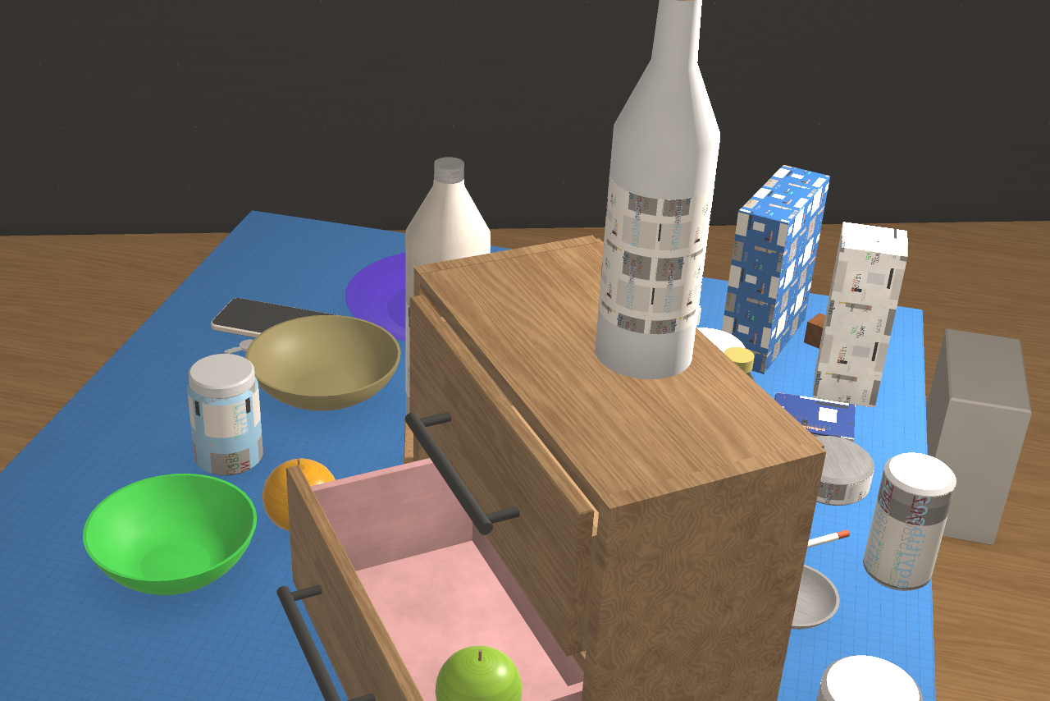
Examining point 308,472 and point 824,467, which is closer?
point 308,472

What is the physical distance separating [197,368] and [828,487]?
659 millimetres

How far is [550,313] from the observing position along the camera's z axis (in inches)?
43.44

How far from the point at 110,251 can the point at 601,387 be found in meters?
2.975

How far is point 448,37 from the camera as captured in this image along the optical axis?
3.621 m

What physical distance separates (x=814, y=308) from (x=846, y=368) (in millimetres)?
227

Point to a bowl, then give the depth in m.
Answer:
(170, 533), 1.316 m

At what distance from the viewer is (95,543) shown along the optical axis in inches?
49.35

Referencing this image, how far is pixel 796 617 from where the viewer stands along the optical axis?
1256 millimetres

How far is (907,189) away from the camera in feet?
13.236

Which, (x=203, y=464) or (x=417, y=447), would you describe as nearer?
(x=417, y=447)

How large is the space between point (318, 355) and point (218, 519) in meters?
0.325

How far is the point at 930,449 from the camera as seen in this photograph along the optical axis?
110.47 inches

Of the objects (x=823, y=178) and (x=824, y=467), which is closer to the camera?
(x=824, y=467)

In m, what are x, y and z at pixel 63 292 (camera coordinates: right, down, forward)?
(-1.202, -0.151, 3.515)

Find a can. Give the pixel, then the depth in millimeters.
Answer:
[844,472], 1401 millimeters

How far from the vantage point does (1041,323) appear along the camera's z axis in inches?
141.78

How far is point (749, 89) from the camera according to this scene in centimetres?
380.5

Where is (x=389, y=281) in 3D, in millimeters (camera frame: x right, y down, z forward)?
(-177, -89, 1756)
